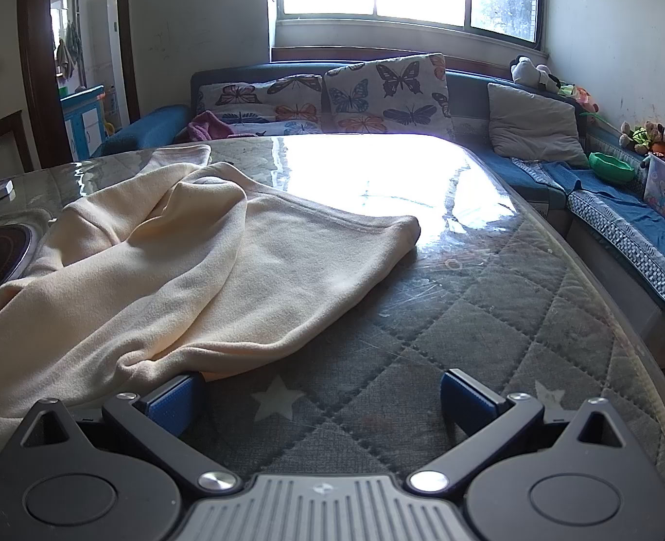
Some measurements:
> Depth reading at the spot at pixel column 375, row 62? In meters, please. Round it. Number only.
1.52
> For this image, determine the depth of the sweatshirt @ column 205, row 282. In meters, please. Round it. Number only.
0.18
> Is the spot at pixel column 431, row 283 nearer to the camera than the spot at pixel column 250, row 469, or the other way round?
spot at pixel column 250, row 469
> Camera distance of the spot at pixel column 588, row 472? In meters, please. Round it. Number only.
0.05
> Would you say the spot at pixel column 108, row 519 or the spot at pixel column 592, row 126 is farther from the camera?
spot at pixel column 592, row 126
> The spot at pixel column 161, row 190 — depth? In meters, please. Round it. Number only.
0.27
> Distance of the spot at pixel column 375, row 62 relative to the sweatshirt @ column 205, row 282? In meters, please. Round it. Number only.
1.69
